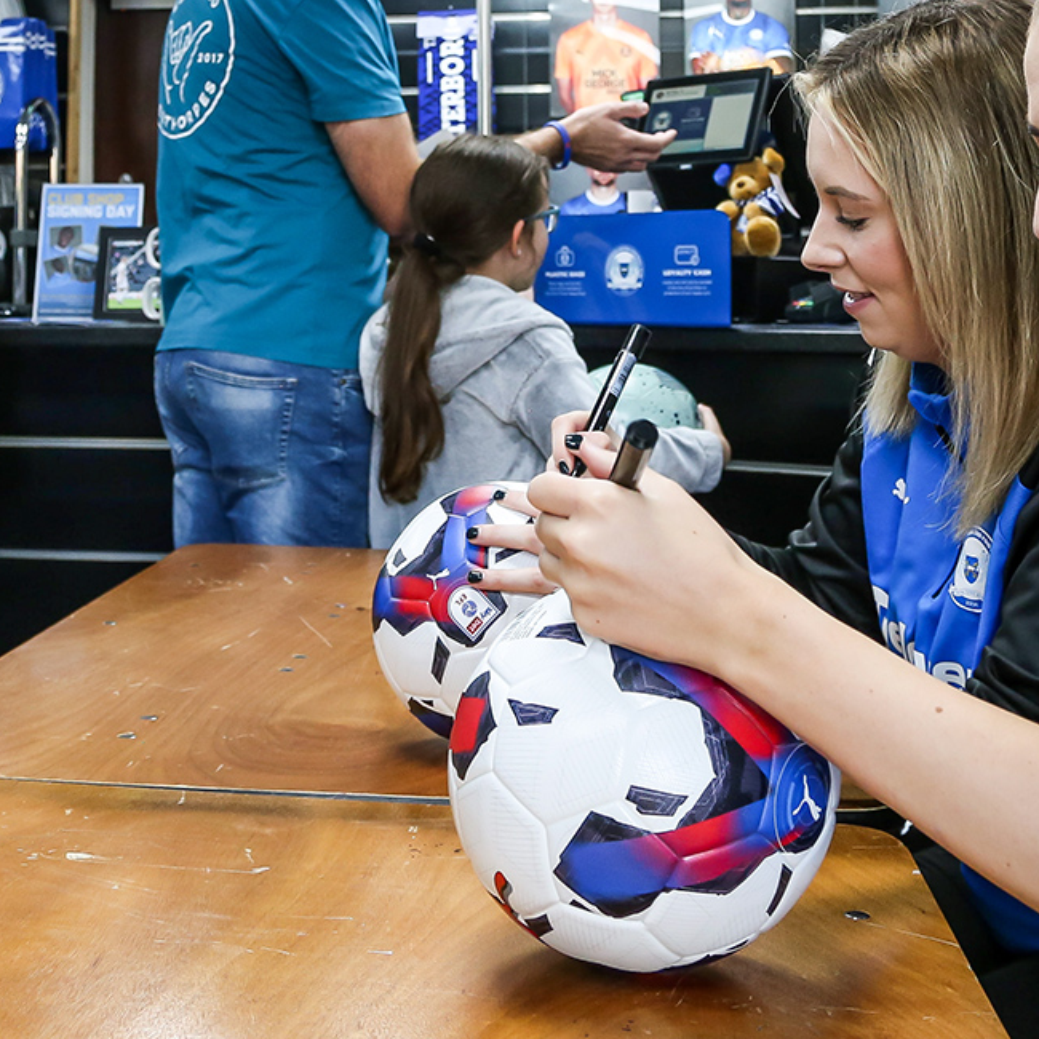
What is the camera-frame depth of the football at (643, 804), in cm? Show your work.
Edges: (453, 715), (798, 900)
True size parallel to the image plane ≈ 21.0 cm
Size in the image = sqrt((798 - 453)^2 + (900 - 715)^2) = 391 px
Focal length ≈ 1500 px
Distance from the camera = focal length * true size / size in the image = 1500 * 21.0 / 391 = 80.6 cm
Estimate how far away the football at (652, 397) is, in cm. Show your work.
Edges: (588, 372), (701, 427)
True size parallel to the image plane ≈ 21.0 cm
Size in the image = sqrt((701 - 588)^2 + (427 - 372)^2) = 126 px
Distance from the camera = focal length * true size / size in the image = 1500 * 21.0 / 126 = 250.0 cm
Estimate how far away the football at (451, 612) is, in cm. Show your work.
Edges: (520, 485), (388, 681)
True size parallel to the image plane ≈ 19.5 cm
Size in the image = sqrt((520 - 388)^2 + (681 - 485)^2) = 236 px
Distance from the camera = focal length * true size / size in the image = 1500 * 19.5 / 236 = 123.9 cm
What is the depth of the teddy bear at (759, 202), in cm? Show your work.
Edges: (767, 146), (767, 258)
True size parallel to the image plane ≈ 23.1 cm
Size in the image = 258 - 146 = 112 px
Distance from the camera = focal length * true size / size in the image = 1500 * 23.1 / 112 = 309.4 cm
